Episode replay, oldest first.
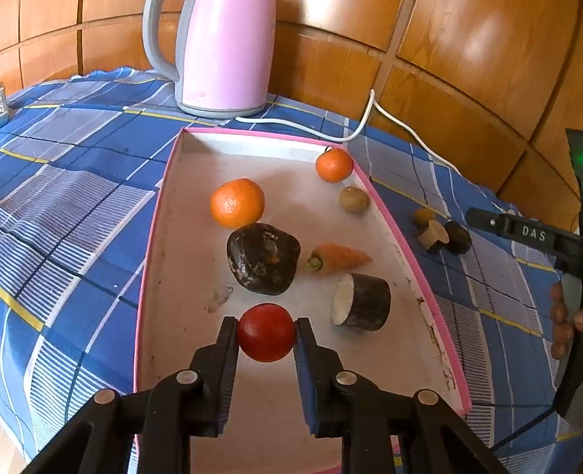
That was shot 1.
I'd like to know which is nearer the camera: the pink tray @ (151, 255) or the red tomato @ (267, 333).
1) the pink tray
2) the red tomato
2
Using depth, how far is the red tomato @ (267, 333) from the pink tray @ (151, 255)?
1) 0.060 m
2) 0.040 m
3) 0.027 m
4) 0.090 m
4
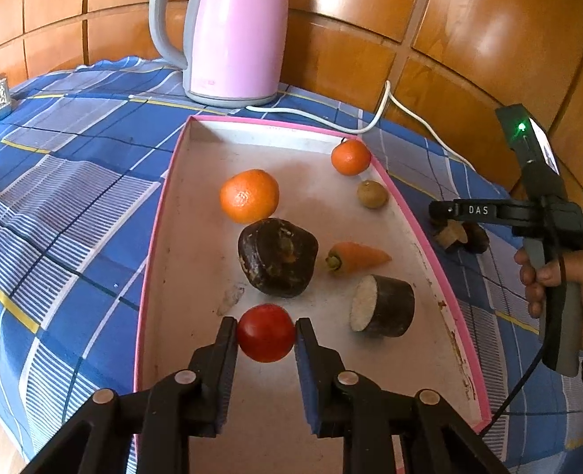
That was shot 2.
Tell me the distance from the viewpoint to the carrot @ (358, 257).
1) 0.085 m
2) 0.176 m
2
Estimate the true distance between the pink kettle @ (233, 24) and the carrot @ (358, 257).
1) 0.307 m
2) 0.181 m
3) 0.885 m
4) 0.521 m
1
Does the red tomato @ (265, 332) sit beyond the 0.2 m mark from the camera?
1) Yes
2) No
2
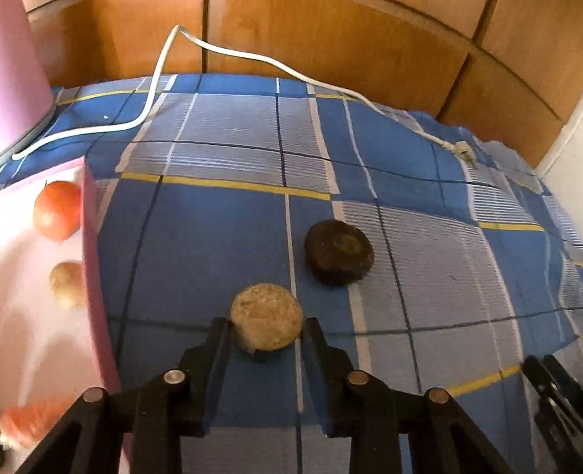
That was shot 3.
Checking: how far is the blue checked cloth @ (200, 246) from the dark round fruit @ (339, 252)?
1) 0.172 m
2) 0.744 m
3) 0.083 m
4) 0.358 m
3
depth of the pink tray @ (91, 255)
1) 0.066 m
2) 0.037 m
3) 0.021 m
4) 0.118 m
4
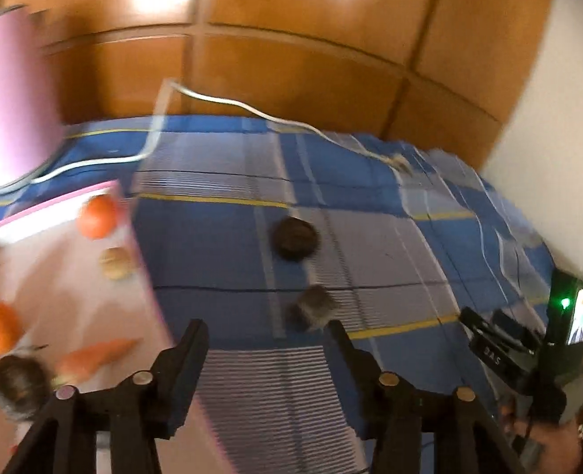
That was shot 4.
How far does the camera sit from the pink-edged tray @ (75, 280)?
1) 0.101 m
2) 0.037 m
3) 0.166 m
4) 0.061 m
3
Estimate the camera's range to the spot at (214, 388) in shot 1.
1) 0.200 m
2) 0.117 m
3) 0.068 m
3
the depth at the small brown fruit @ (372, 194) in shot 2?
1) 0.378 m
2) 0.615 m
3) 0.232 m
3
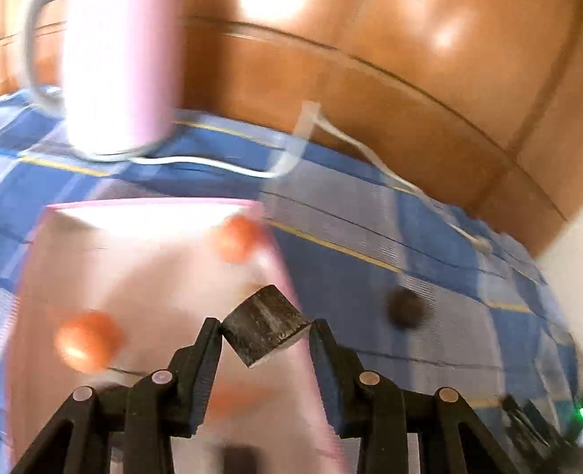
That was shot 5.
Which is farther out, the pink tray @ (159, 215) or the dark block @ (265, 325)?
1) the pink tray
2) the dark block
1
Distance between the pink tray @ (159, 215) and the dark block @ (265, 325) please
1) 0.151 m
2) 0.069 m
1
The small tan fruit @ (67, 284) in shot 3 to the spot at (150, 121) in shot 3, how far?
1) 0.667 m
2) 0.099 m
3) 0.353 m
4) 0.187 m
4
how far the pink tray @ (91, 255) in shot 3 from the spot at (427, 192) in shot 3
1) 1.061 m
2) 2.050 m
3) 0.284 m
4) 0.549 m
3
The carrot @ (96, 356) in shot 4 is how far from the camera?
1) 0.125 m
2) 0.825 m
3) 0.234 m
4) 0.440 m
1
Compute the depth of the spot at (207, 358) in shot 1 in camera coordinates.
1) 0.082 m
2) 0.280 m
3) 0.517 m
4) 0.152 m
1
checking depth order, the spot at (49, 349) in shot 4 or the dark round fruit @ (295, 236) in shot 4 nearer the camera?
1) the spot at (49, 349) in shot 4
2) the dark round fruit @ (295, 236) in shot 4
1
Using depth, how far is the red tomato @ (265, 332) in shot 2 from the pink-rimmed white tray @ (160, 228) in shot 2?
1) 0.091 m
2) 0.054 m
1
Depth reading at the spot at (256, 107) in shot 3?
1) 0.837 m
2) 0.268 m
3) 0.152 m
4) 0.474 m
2
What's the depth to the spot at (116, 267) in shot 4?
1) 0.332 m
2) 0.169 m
2
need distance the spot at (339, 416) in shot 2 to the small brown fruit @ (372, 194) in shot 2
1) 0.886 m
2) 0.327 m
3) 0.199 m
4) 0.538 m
3
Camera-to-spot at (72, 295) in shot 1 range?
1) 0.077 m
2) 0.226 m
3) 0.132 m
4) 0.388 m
3
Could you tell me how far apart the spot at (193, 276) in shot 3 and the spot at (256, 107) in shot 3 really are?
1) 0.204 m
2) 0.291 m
1
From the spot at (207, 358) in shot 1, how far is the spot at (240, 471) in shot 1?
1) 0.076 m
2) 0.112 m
1
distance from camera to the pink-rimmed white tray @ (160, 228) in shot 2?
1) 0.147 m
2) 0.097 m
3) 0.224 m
1
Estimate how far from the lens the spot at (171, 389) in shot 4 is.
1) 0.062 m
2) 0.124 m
1
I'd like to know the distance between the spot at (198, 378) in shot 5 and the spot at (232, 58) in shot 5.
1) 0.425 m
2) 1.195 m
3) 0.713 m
1
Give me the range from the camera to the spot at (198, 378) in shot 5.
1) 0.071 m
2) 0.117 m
1
